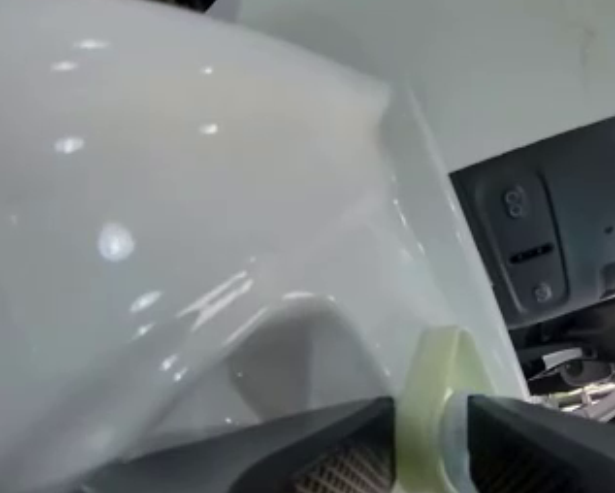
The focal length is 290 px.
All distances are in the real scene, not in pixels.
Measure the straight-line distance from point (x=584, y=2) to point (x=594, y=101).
6.0 centimetres.
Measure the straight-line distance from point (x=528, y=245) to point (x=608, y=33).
41.7 centimetres.
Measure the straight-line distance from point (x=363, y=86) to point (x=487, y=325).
15.4 centimetres.
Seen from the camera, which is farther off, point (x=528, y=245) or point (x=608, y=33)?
Point (x=528, y=245).
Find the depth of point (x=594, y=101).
10.1 centimetres.
